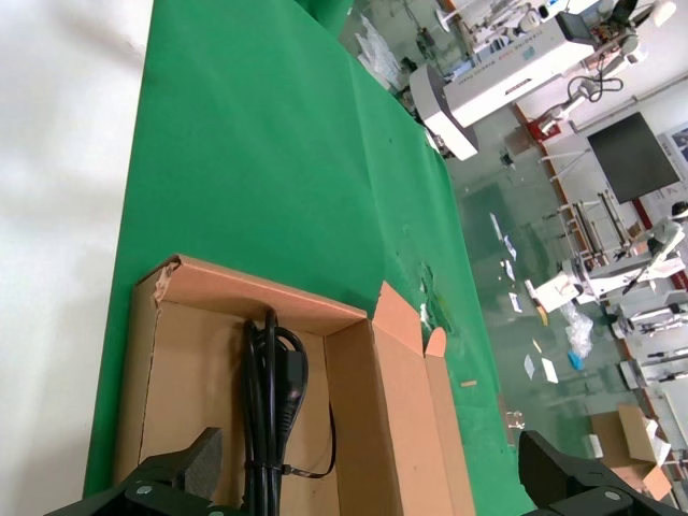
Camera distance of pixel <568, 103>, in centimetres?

276.3

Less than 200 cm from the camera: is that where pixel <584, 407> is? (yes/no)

No.

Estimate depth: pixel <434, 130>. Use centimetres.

289.1

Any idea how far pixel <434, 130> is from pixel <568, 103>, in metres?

0.882

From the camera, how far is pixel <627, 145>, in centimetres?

586.6

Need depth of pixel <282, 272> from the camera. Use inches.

14.6

